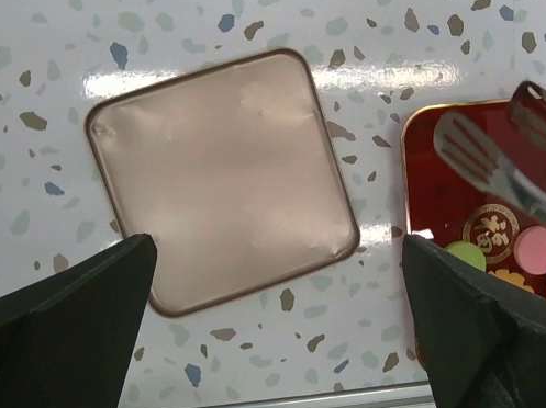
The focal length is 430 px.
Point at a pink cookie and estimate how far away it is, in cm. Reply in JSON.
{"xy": [538, 246], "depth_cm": 38.6}
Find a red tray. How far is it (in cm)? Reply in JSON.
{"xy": [443, 206], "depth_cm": 38.1}
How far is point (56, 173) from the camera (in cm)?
33.9
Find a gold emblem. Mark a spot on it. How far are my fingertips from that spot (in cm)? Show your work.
Where the fingertips would meet: pixel (276, 243), depth ≈ 14.8 cm
Gold emblem: pixel (492, 228), depth ≈ 38.7 cm
Forward = object depth - fingertip depth = 38.7 - 14.8 = 23.9 cm
Right of the fingertips ≈ 18.3 cm
Down from the fingertips ≈ 2.7 cm
Distance = √(forward² + right² + down²) = √(23.9² + 18.3² + 2.7²) = 30.2 cm
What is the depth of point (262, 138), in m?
0.356
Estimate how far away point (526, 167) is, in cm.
38.8
